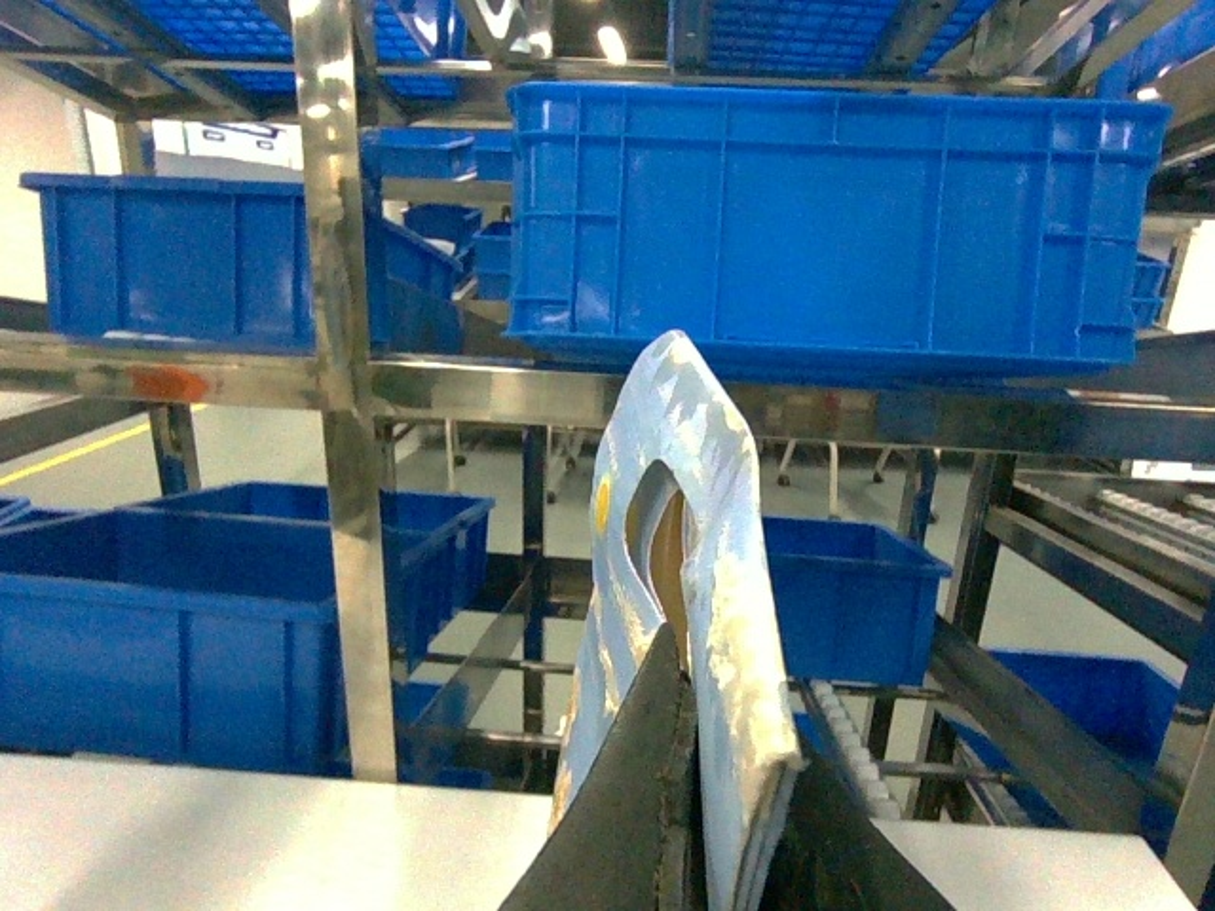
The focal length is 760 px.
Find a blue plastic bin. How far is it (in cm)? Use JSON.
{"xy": [728, 217], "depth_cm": 48.6}
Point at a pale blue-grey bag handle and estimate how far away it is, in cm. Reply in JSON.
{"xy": [676, 435], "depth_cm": 11.5}
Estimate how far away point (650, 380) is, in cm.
13.6
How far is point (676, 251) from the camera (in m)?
0.491
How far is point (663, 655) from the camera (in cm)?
8.4
